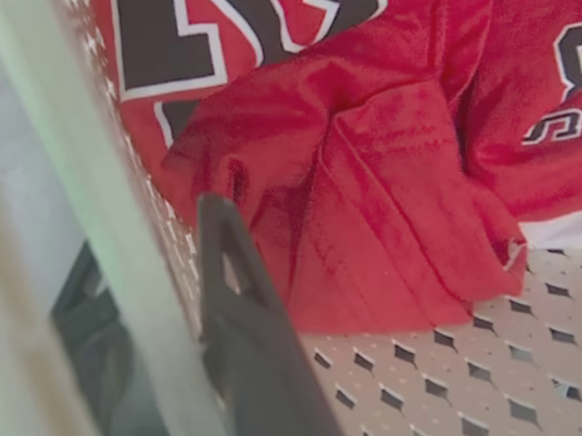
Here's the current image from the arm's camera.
Q1. Need depth of the spot at pixel (487, 261) from the camera. Answer in a sentence.
A1. The range from the camera to the spot at pixel (487, 261) is 224 mm.

Q2. Need depth of the spot at pixel (565, 112) from the camera. Answer in a sentence.
A2. The range from the camera to the spot at pixel (565, 112) is 218 mm.

Q3. Need depth of the spot at pixel (556, 117) from the camera. Answer in a sentence.
A3. The range from the camera to the spot at pixel (556, 117) is 220 mm.

Q4. Need depth of the spot at pixel (417, 258) from the camera. Answer in a sentence.
A4. The range from the camera to the spot at pixel (417, 258) is 220 mm.

Q5. Need depth of the spot at pixel (244, 122) from the camera. Answer in a sentence.
A5. The range from the camera to the spot at pixel (244, 122) is 216 mm.

Q6. Need depth of the spot at pixel (438, 331) from the camera. Answer in a sentence.
A6. The range from the camera to the spot at pixel (438, 331) is 235 mm.

